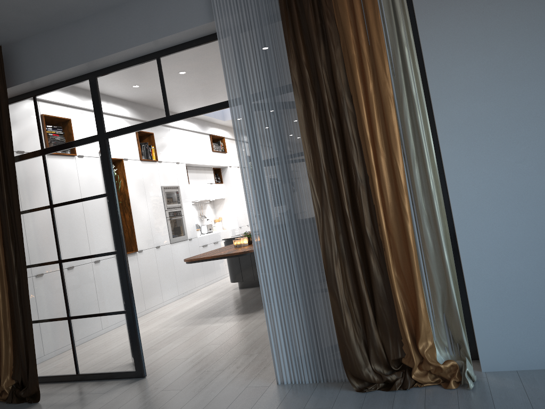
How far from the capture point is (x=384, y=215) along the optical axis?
307 cm

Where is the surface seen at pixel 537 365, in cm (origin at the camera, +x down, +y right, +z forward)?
(106, 162, 288)

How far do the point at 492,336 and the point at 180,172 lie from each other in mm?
6785

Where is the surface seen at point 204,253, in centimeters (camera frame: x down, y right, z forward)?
(86, -95, 655)

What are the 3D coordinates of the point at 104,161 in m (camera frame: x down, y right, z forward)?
(-0.27, -1.47, 4.14)

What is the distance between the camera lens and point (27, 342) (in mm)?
4017

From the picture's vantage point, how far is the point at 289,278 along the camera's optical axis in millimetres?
3331

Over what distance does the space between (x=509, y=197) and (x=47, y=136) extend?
3855 millimetres

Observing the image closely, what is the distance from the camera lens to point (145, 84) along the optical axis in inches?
157

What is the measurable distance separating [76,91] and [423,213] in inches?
124

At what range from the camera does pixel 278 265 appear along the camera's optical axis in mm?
3379

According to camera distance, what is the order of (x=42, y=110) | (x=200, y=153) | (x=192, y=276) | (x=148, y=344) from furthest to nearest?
(x=200, y=153), (x=192, y=276), (x=148, y=344), (x=42, y=110)

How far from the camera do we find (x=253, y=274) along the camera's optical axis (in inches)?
306

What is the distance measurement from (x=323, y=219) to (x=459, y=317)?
1017 millimetres

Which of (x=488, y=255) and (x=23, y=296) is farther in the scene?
(x=23, y=296)

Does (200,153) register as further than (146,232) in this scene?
Yes

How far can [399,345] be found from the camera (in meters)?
3.00

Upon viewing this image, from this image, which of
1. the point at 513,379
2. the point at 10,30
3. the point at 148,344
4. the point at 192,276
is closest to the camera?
the point at 513,379

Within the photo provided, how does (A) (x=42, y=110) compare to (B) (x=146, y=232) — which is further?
(B) (x=146, y=232)

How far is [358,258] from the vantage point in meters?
3.05

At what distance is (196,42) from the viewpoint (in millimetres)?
3821

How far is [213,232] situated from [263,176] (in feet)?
24.0

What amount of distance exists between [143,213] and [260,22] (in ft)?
15.9
